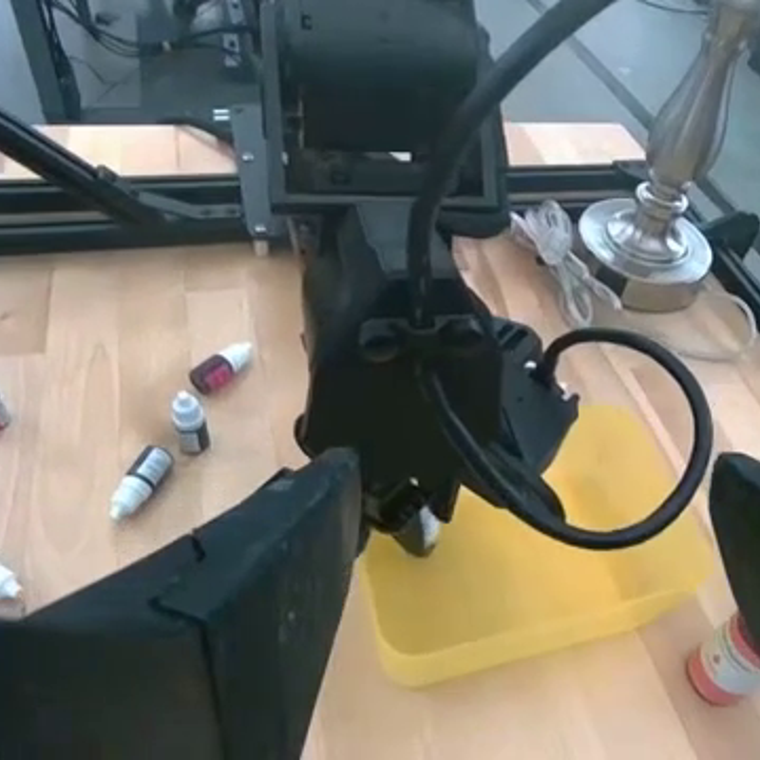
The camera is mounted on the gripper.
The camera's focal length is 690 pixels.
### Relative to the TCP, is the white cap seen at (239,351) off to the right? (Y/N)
N.

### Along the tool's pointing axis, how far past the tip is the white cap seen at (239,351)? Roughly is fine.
That'd be 14 inches.

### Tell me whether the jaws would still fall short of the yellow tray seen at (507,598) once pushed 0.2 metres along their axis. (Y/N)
Y.

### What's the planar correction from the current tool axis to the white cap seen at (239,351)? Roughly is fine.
Shift 7 inches to the left and 4 inches down.

